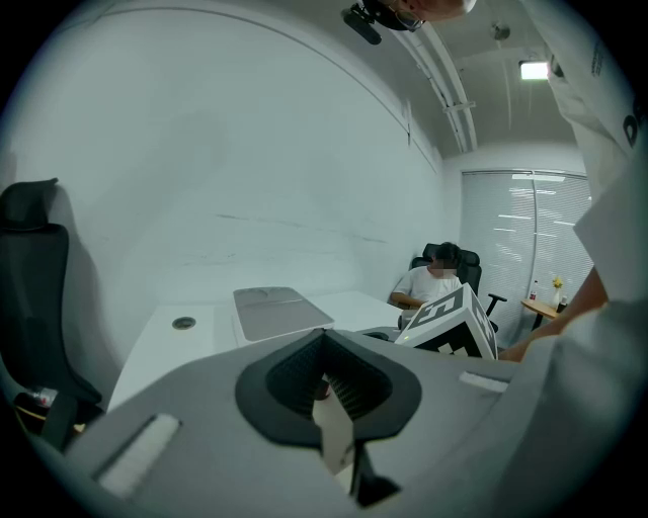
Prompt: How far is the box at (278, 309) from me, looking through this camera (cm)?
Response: about 35.6 centimeters

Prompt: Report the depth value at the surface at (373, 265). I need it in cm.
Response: about 98.3 centimeters

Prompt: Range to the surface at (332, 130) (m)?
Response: about 0.630 meters

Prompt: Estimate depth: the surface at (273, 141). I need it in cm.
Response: about 48.8 centimeters

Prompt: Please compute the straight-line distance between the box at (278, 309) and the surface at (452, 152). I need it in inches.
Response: about 125.0 inches

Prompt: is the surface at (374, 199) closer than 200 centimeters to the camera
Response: yes

